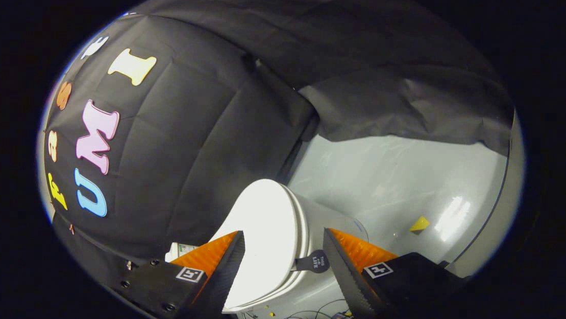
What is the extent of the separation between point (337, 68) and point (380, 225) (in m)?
0.68

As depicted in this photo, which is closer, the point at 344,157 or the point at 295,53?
the point at 295,53

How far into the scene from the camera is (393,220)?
0.46m

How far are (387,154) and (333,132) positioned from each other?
37.8 cm

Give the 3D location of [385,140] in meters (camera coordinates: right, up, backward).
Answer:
(0.456, 0.099, -0.642)

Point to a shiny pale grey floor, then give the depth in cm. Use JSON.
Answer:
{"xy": [391, 178], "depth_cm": 54.6}

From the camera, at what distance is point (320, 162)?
2.931 feet

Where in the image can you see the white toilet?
(317, 229)

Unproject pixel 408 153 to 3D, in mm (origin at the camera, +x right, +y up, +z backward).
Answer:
(501, 34, -531)

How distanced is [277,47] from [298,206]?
0.62 m

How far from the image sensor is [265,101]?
0.74m

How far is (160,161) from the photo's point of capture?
61.9cm

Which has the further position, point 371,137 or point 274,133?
point 274,133

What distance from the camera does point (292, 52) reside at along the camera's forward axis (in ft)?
1.66

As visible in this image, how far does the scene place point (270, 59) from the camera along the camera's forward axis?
1.921 feet

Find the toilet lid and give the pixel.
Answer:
(266, 234)

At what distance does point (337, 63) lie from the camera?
491 millimetres

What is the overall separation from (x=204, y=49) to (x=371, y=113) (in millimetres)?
828

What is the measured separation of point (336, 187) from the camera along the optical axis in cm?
73.3

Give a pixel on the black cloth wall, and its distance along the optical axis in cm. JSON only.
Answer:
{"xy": [197, 137], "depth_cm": 66.5}

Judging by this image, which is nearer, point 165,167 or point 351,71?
point 351,71
